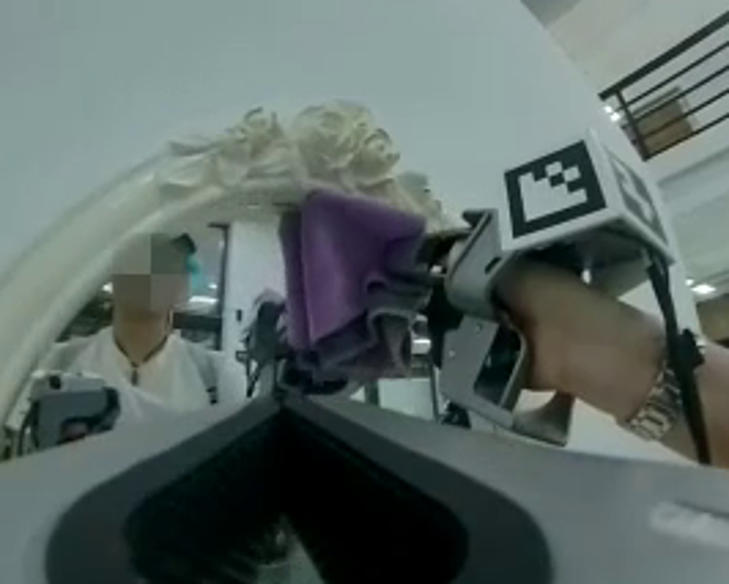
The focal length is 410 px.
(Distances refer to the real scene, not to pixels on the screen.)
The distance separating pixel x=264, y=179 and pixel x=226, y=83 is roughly 9.7 centimeters.
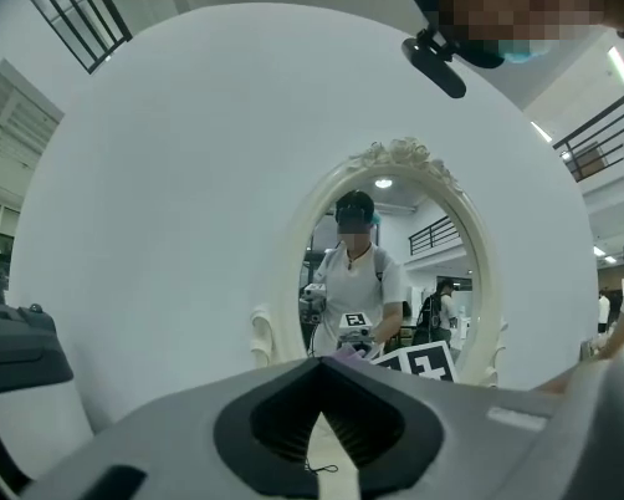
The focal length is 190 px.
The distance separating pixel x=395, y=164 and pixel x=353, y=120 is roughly 17.4 centimeters.
